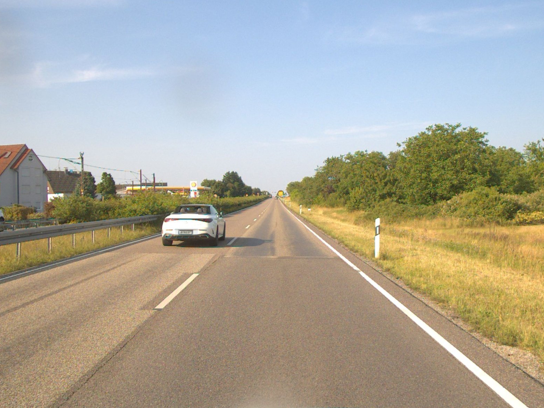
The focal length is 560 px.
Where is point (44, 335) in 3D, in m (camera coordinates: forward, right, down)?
(6.61, -2.63, 1.45)

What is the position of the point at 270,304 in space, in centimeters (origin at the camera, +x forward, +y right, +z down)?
(846, -1, 144)

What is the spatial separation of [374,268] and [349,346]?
7813 mm

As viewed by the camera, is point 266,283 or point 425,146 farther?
point 425,146

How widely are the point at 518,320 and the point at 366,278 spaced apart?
4.49m

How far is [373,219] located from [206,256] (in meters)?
31.2

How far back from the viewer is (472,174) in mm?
61511

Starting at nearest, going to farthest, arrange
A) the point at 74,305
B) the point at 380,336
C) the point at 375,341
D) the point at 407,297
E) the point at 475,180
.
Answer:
the point at 375,341, the point at 380,336, the point at 74,305, the point at 407,297, the point at 475,180

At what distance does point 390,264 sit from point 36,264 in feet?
28.1

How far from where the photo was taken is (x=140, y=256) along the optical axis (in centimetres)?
1608

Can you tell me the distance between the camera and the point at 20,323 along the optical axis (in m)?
7.24

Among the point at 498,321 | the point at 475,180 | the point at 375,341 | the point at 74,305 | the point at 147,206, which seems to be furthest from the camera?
the point at 475,180

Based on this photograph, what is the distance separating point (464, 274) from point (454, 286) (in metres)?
1.90

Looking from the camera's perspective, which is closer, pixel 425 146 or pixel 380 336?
pixel 380 336

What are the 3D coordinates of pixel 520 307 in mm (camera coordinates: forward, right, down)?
(8677, 3878, 1542)

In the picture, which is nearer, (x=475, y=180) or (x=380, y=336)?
(x=380, y=336)

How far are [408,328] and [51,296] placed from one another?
5.84 meters

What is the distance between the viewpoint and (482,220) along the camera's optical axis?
4783cm

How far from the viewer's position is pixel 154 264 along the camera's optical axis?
14051mm

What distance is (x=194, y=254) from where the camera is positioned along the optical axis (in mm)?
16573

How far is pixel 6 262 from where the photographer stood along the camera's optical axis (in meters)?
12.9

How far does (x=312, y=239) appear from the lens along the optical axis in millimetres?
23051

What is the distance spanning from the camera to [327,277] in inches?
446
